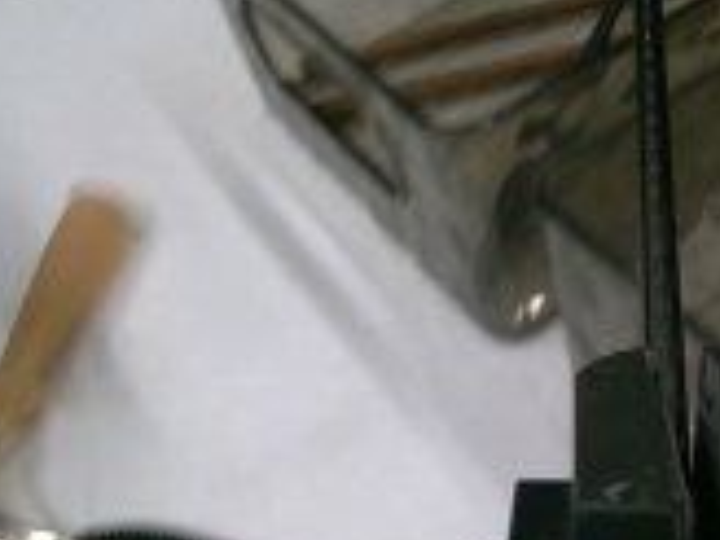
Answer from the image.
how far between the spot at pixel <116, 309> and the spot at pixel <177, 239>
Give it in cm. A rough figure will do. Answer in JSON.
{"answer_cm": 3}
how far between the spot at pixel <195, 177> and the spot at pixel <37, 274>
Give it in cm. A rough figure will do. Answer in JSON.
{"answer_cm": 6}
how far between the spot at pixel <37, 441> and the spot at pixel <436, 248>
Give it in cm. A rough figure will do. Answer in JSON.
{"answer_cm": 12}
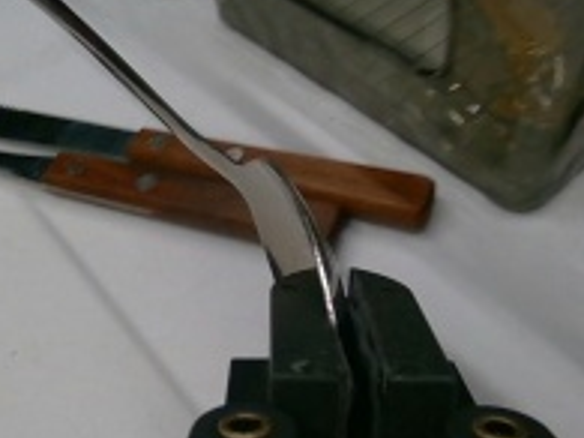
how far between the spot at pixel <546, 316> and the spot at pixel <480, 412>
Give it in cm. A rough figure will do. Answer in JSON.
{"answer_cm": 11}
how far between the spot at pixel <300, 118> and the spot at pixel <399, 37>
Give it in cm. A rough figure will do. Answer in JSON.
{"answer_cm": 5}
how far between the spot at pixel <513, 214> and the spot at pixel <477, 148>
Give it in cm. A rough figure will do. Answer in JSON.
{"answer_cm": 2}
